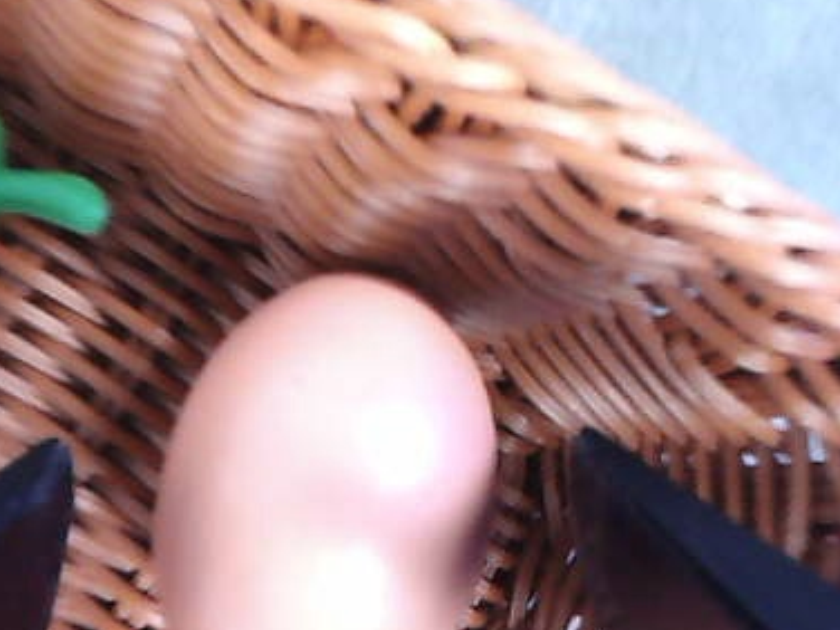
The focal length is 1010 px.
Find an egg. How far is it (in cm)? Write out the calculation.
Position in the image: (331, 461)
Opposite edges: (161, 484), (485, 538)
Size in pixels = sqrt((485 - 161)^2 + (538 - 484)^2) = 328 px
Real size ≈ 4.3 cm
Distance from the camera = focal length * real size / size in pixels = 1010 * 4.3 / 328 = 13.2 cm
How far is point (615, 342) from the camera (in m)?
0.14
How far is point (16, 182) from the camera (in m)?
0.13
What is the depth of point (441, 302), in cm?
15.2
